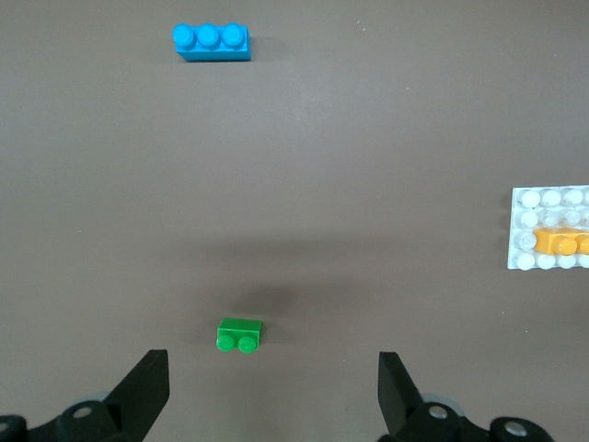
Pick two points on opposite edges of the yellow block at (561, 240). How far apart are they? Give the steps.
True size ≈ 3.8 cm
Edge pixels: (561, 228), (561, 254)
Size in pixels = 254 - 228 = 26 px
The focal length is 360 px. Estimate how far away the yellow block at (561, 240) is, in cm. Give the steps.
Distance from the camera = focal length × true size / size in pixels = 360 × 3.8 / 26 = 52.6 cm
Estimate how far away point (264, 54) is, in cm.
49.8
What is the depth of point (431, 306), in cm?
56.9
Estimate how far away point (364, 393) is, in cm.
59.7
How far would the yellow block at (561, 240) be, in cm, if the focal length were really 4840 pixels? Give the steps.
Distance from the camera = focal length × true size / size in pixels = 4840 × 3.8 / 26 = 707.4 cm
